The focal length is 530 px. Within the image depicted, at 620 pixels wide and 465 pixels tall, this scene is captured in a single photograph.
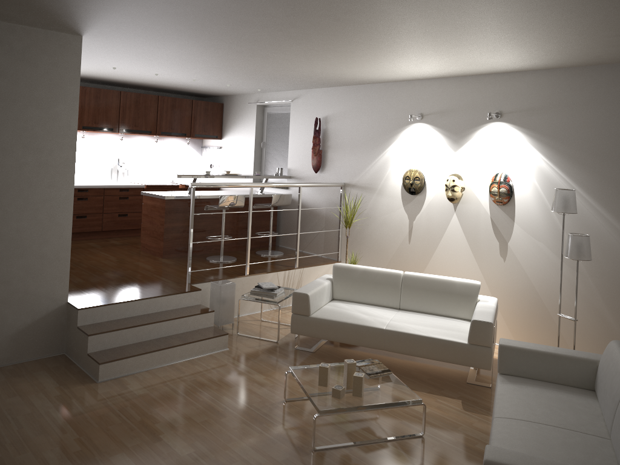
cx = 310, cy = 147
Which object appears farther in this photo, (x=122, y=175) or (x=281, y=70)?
(x=122, y=175)

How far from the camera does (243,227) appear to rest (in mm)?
7537

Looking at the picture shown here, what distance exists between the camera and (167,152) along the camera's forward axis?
364 inches

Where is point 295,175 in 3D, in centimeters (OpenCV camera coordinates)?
(-21, 41, 781)

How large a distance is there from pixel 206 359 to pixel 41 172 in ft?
7.08

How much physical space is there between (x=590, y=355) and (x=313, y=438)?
6.38 feet

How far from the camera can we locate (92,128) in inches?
305

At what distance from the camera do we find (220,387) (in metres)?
4.15

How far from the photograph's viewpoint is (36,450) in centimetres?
317

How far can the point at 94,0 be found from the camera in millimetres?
3505

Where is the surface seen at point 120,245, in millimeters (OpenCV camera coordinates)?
(-2652, 1371, 7431)

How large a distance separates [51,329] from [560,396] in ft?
13.2

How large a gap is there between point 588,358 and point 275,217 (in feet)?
16.4

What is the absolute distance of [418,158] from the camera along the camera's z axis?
6240mm

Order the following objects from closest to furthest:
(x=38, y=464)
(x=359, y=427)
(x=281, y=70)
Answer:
(x=38, y=464) < (x=359, y=427) < (x=281, y=70)

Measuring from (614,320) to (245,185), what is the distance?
3.81m

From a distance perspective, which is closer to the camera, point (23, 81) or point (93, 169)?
point (23, 81)

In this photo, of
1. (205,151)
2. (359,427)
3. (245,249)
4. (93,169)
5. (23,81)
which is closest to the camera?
(359,427)

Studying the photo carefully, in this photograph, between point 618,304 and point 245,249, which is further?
point 245,249

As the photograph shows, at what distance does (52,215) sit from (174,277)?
5.29 feet

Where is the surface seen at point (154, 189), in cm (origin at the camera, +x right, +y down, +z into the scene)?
(-247, 67, 842)

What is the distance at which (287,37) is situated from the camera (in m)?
4.35

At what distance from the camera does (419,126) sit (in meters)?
6.25
